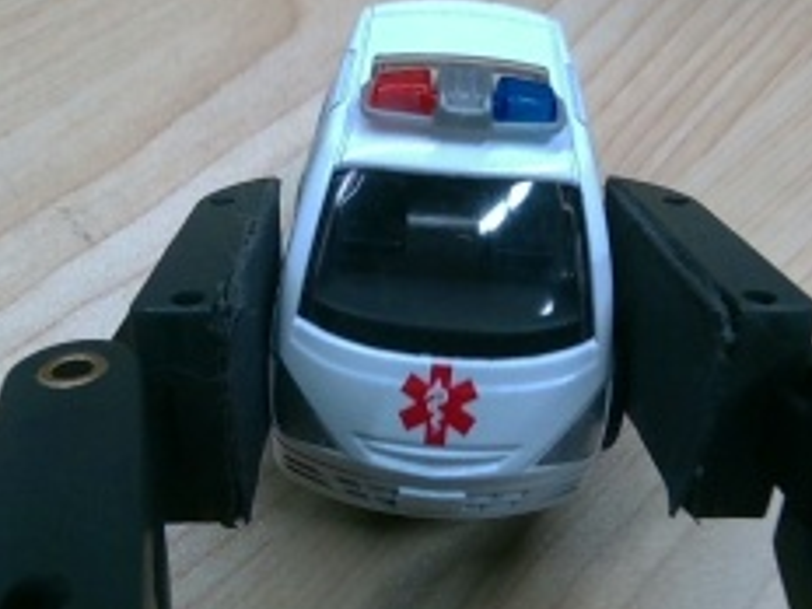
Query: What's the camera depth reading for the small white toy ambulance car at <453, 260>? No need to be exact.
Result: About 3 in.
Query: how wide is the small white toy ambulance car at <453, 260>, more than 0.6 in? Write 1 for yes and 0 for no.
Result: 1
